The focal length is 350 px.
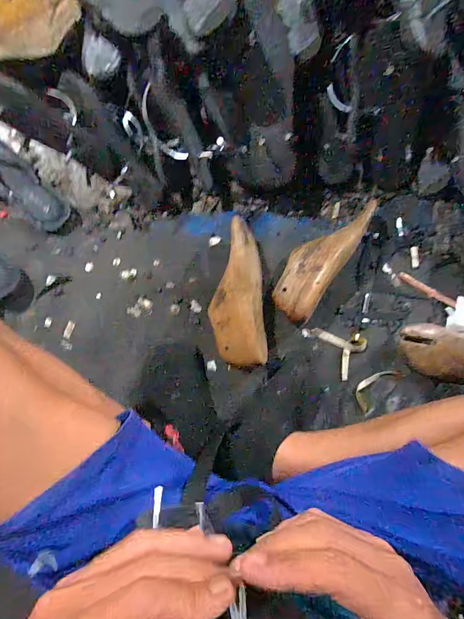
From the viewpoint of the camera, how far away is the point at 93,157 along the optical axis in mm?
598

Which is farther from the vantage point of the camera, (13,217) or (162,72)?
(13,217)

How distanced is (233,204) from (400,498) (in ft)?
1.59

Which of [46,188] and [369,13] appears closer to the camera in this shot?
[369,13]

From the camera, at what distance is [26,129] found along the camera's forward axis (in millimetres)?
592

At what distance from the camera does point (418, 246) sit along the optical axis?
0.61 m

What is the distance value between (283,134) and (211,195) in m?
0.15

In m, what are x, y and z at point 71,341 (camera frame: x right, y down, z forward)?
(-0.257, 0.051, 0.567)

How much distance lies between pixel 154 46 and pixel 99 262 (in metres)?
0.33

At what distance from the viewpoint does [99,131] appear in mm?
579

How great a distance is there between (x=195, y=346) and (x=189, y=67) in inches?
16.50

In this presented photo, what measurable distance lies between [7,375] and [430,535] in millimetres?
451

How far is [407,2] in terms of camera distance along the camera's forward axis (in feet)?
1.60

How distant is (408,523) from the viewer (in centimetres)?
36.7

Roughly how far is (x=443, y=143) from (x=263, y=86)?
30.4 centimetres

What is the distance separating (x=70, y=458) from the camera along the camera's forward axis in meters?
0.38

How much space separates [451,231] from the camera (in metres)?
0.60

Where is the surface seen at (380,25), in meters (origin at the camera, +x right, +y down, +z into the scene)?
(0.215, -0.409, 0.511)

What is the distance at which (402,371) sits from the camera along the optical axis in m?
0.58

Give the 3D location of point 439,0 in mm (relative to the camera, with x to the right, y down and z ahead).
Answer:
(283, -422, 484)
